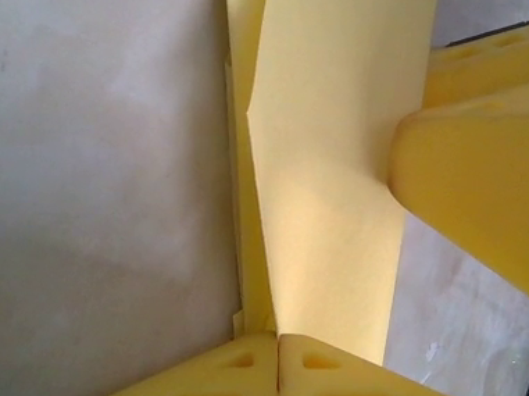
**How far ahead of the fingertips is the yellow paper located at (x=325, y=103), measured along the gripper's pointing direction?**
That'd be 2.0 cm.

